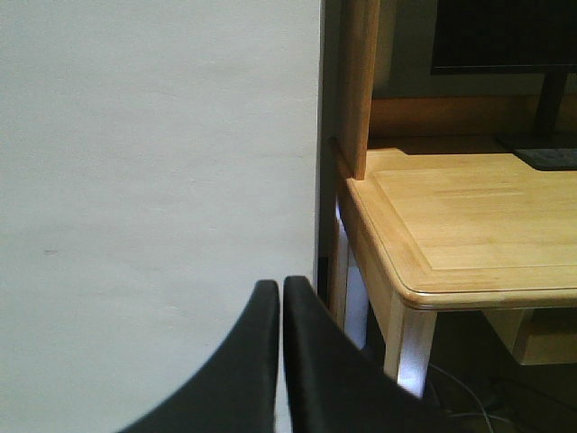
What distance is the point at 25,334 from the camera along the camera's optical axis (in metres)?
0.835

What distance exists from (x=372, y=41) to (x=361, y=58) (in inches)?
1.53

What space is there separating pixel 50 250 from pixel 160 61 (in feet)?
1.244

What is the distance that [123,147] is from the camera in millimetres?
699

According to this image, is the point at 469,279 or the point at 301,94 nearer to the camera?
the point at 469,279

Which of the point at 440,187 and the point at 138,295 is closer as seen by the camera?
the point at 440,187

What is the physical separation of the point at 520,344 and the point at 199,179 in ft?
1.632

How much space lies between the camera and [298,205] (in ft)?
2.470

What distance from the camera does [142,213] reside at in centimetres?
74.8

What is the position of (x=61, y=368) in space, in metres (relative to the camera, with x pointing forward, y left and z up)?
(0.873, 0.418, -0.330)

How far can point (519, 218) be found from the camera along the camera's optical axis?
601 millimetres

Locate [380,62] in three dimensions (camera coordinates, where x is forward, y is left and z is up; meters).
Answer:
(0.894, -0.203, 0.268)

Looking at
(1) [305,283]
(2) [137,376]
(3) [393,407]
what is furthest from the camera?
(2) [137,376]

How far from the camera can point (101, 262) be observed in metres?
0.783

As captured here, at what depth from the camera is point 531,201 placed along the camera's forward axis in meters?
0.647

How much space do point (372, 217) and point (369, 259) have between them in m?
0.057

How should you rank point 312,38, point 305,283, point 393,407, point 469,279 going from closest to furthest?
point 393,407, point 305,283, point 469,279, point 312,38

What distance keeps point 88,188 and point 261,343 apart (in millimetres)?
710

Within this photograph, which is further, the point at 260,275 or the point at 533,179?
the point at 260,275

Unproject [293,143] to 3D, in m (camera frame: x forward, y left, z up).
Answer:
(0.705, -0.024, 0.085)

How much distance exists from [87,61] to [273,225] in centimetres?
37.8

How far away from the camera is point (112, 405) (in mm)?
923

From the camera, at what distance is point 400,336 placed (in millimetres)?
512
